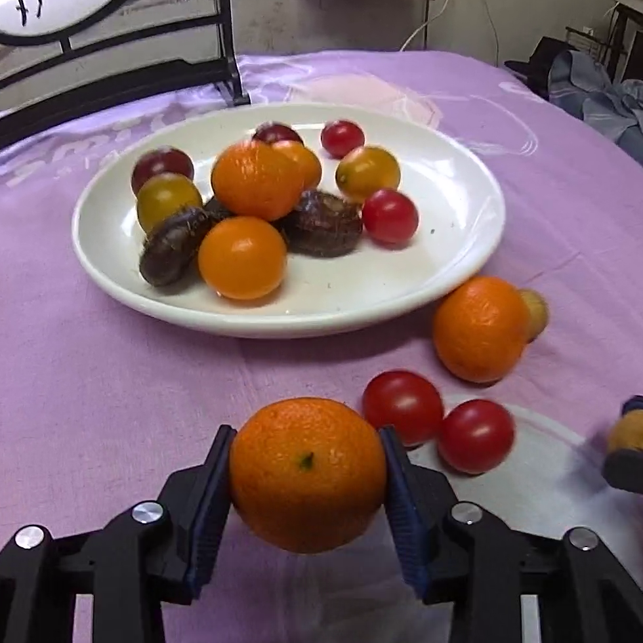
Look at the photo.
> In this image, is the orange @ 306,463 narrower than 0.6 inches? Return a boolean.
False
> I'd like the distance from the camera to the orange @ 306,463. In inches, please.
3.7
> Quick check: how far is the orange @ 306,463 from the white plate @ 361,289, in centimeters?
11.4
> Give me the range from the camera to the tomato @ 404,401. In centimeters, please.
13.7
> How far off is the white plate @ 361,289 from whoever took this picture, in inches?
7.5
